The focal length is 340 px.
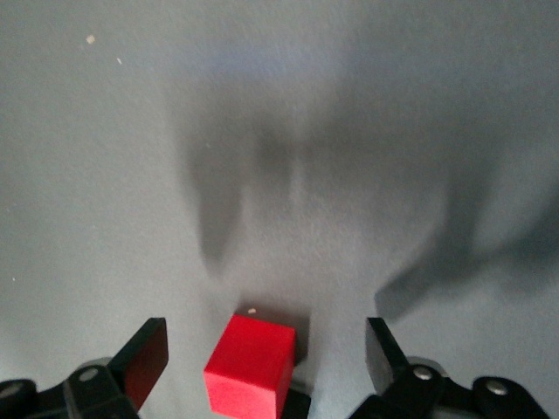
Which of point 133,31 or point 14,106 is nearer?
point 133,31

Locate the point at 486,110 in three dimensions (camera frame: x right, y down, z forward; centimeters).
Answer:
(6.0, -2.9, 9.8)

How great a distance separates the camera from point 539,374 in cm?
14.1

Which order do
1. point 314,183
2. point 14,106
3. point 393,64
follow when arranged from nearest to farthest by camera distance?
1. point 393,64
2. point 314,183
3. point 14,106

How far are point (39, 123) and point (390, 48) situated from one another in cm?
14.8

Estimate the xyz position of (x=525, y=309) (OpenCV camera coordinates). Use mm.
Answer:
(93, 38, 127)

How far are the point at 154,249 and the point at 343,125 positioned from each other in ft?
0.37

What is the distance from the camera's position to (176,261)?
0.551ft

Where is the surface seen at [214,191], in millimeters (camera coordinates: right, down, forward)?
(-28, -8, 140)

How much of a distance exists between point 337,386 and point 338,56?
0.540 ft

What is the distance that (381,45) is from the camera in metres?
0.10

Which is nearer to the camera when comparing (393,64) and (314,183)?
(393,64)

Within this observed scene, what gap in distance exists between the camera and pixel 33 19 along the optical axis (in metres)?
0.12

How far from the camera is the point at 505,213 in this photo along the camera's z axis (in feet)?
0.37

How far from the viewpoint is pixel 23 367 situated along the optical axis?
291 millimetres

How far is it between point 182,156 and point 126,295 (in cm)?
10.5

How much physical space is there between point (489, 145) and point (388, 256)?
5.3 cm

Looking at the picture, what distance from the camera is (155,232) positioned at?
16.2cm

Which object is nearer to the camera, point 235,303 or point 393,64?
point 393,64

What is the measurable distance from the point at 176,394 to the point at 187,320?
8.8 cm

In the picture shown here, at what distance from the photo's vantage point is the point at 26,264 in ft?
0.68

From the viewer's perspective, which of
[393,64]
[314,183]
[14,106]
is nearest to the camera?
[393,64]

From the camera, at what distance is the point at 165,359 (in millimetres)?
149
